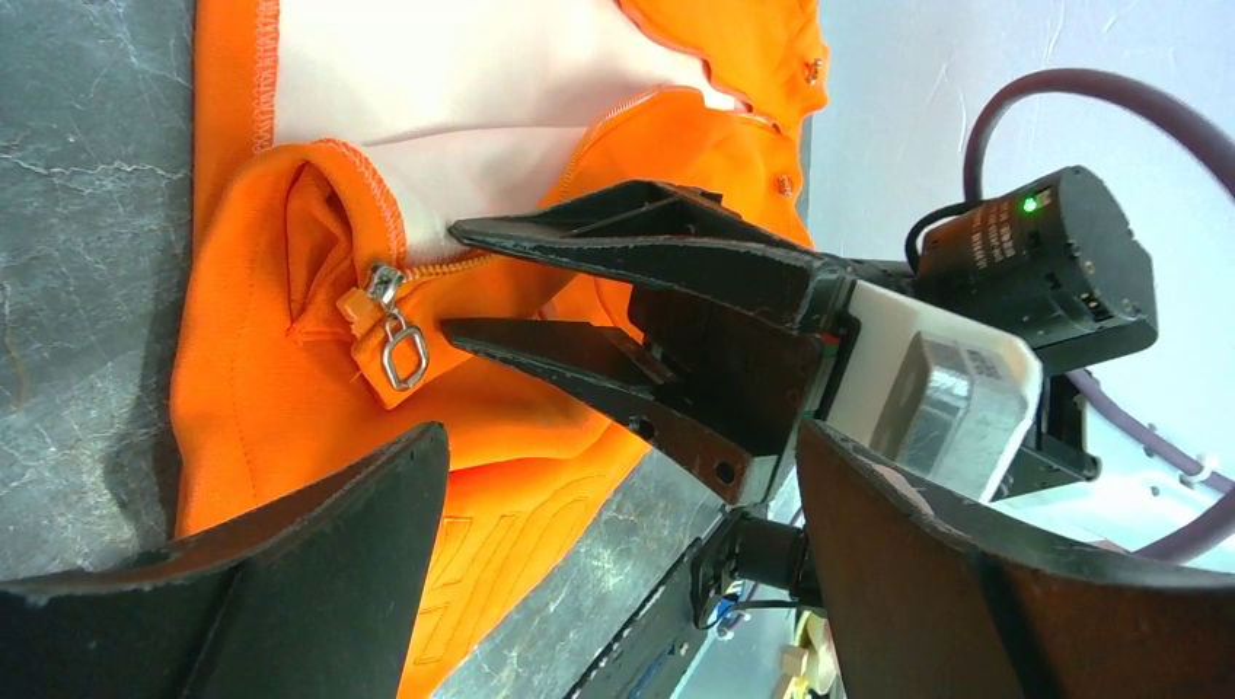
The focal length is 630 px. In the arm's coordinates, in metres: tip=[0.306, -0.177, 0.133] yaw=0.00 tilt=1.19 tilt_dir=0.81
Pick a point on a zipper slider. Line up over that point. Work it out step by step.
Zipper slider: pixel (388, 277)
Spot straight below the gripper: (323, 384)
Error right in the picture ≈ 0.008 m
Error up in the picture ≈ 0.035 m
Picture right, in the arm's axes = (cos(yaw), sin(yaw)) = (cos(0.00), sin(0.00)) = (1.000, 0.000)
Picture up, in the arm's axes = (-sin(yaw), cos(yaw)) = (0.000, 1.000)
Move = error right * picture right + error up * picture up = 0.008 * (1.000, 0.000) + 0.035 * (0.000, 1.000) = (0.008, 0.035) m
New position = tip + move = (0.306, -0.177) + (0.008, 0.035) = (0.314, -0.142) m
Length of the move = sqrt(0.008^2 + 0.035^2) = 0.036 m
Lined up to begin with (within 0.02 m)? 0.036 >= 0.02, so no
